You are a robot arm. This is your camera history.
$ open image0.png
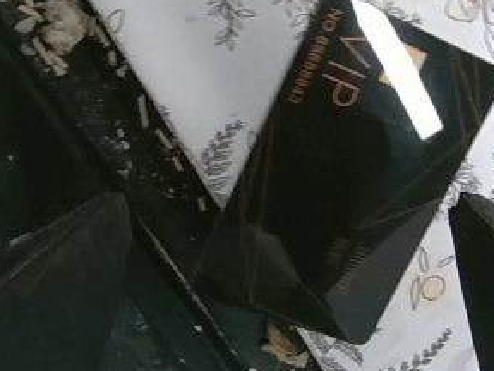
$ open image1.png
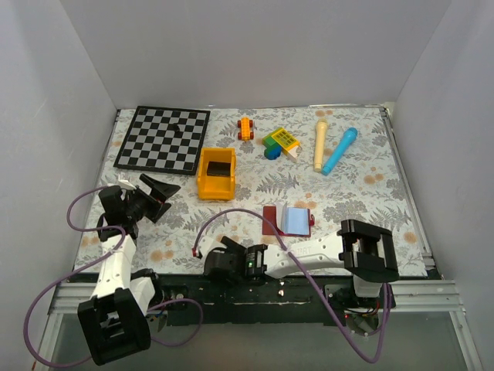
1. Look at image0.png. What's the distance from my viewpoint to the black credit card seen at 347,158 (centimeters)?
17.3 centimeters from the camera.
